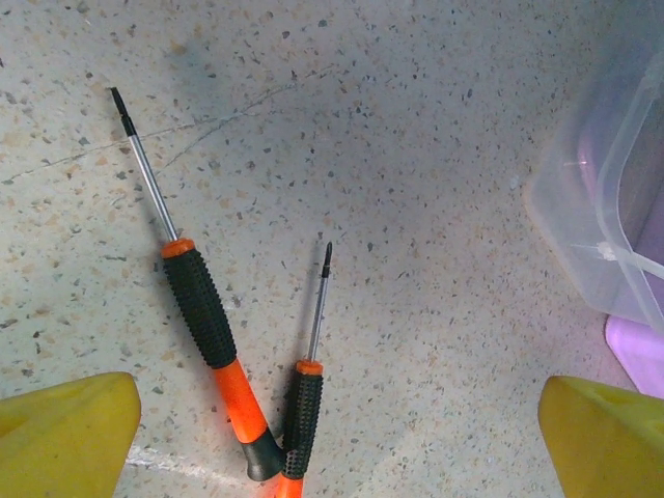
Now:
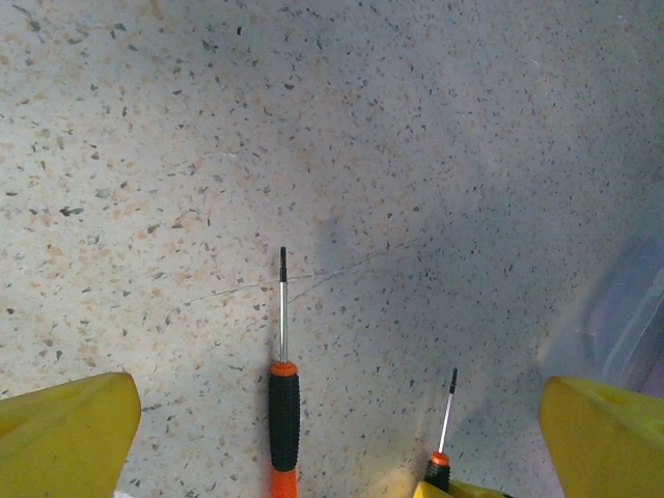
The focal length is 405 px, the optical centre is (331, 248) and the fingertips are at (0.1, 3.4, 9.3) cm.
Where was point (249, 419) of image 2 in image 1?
[156, 318]
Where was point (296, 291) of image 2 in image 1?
[174, 148]
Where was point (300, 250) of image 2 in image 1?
[163, 92]
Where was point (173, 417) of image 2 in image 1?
[42, 332]
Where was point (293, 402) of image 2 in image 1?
[207, 287]
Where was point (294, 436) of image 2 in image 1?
[223, 327]
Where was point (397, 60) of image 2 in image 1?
out of view
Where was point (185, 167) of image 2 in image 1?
out of view
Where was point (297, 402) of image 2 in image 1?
[208, 284]
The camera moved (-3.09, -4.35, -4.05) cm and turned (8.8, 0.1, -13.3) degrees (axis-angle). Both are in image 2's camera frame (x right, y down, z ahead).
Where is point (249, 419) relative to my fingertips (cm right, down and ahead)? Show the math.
In image 1: (156, 318)
Lens distortion: small
Without the rotation = (156, 318) rotated by (-8.8, -0.1, 13.3) degrees = (131, 339)
Shift in x = 131 − 249 = -118 px
Pixels from centre = 131 − 331 = -200 px
Depth = (focal length × move right − pixels from centre × move ahead) ÷ shift = (405 × (-3.09) − (-200) × (-4.05)) ÷ (-118) = (-1251.45 − 810) ÷ (-118) = -2061.45 ÷ (-118) = 17.5 cm
Right of the camera = (x − centre x) × depth ÷ focal length = (249 − 331) × 17.5 ÷ 405 = -3.5 cm
Down from the camera = (y − centre y) × depth ÷ focal length = (419 − 248) × 17.5 ÷ 405 = 7.4 cm
From the fingertips = (right, down, depth) − fingertips = (-3.5, 7.4, 17.5) − (0.1, 3.4, 9.3) = (-3.6, 4.0, 8.2) cm
Is that point where the fingertips would close? no
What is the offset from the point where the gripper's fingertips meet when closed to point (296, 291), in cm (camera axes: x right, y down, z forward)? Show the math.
In image 1: (174, 148)
Lens distortion: small
Without the rotation = (174, 148) rotated by (-8.8, -0.1, 13.3) degrees = (197, 179)
Shift in y = 179 − 291 = -112 px
Pixels from centre = 179 − 248 = -69 px
Depth = (focal length × move down − pixels from centre × move ahead) ÷ shift = (405 × (-4.35) − (-69) × (-4.05)) ÷ (-112) = (-1761.75 − 279.45) ÷ (-112) = -2041.2 ÷ (-112) = 18.2 cm
Right of the camera = (x − centre x) × depth ÷ focal length = (296 − 331) × 18.2 ÷ 405 = -1.6 cm
Down from the camera = (y − centre y) × depth ÷ focal length = (291 − 248) × 18.2 ÷ 405 = 1.9 cm
From the fingertips = (right, down, depth) − fingertips = (-1.6, 1.9, 18.2) − (0.1, 3.4, 9.3) = (-1.7, -1.5, 8.9) cm
Is that point where the fingertips would close? no
